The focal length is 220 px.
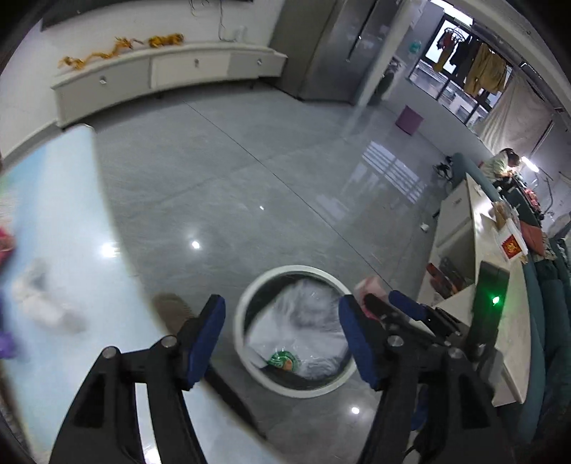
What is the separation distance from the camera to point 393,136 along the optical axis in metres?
2.027

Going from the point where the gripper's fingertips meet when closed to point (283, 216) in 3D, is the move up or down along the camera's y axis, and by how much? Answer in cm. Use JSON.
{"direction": "up", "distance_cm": 12.9}

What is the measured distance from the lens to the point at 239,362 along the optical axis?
524 mm

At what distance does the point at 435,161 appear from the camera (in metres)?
2.206

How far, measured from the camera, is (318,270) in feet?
1.437

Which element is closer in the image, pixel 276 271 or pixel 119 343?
pixel 119 343

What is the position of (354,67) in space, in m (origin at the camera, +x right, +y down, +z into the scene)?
(0.745, -1.795, 1.658)

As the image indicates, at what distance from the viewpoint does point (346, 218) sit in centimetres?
96.8

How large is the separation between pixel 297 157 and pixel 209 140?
18.78 inches

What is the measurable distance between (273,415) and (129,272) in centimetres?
56.7

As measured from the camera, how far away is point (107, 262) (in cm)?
13.6

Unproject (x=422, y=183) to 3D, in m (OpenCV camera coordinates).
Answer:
(1.207, -0.488, 1.568)

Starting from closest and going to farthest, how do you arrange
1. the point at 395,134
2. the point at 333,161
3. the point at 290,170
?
the point at 290,170
the point at 333,161
the point at 395,134

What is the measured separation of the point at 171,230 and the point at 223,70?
133.8 centimetres

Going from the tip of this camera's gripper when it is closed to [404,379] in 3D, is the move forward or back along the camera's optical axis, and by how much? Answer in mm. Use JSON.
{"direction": "back", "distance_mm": 78}

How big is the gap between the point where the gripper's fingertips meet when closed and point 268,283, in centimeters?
27.9

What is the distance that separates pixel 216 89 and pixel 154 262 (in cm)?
153.5

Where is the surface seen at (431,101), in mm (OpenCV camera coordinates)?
(2462, -2289, 2436)

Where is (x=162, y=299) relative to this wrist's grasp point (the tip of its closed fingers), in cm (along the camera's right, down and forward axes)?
(-31.3, 12.1, 36.9)

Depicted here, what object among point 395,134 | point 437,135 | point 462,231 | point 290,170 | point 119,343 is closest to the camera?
point 119,343

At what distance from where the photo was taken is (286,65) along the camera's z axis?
1.512 m

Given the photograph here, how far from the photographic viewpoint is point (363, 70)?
1.777m

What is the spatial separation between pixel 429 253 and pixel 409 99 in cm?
320.7

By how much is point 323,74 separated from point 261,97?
24.70 inches

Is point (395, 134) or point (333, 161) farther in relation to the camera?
point (395, 134)

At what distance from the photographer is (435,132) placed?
2.684 meters

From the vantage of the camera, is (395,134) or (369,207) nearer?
(369,207)
